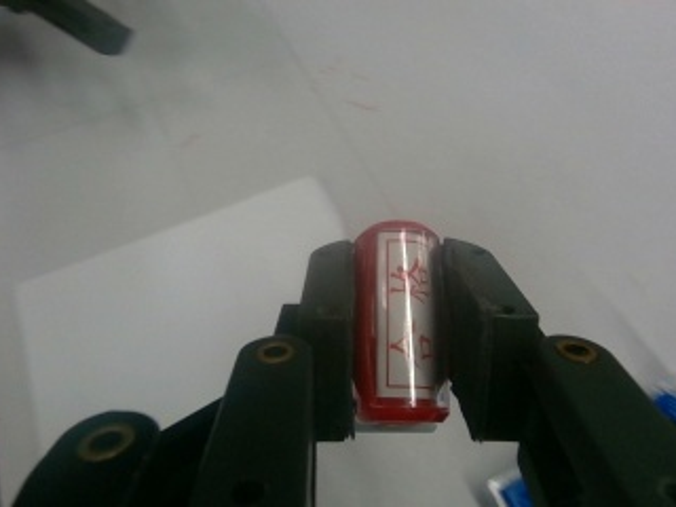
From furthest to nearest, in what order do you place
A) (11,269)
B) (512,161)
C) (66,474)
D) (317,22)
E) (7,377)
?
1. (317,22)
2. (512,161)
3. (11,269)
4. (7,377)
5. (66,474)

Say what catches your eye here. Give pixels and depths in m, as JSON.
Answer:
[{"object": "red stamp", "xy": [402, 317], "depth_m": 0.089}]

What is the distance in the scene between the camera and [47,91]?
28.1cm

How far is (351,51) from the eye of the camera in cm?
29.8

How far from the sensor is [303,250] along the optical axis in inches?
8.90

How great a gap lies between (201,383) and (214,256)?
6.1 cm

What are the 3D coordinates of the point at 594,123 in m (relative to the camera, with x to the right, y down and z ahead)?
(0.154, -0.078, 0.267)

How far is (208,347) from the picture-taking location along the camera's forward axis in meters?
0.203

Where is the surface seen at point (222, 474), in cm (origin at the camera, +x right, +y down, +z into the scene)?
(-1.2, 2.3, 4.9)

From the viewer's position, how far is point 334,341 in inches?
2.95

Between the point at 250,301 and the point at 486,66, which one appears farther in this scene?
the point at 486,66

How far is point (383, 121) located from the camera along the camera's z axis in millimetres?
268

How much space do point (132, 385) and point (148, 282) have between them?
0.048 meters

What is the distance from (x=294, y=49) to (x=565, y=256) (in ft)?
0.683

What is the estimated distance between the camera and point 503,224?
0.767 ft

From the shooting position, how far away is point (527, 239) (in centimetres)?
23.0

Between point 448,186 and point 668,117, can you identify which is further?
point 668,117

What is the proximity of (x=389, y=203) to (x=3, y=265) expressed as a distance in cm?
19.2
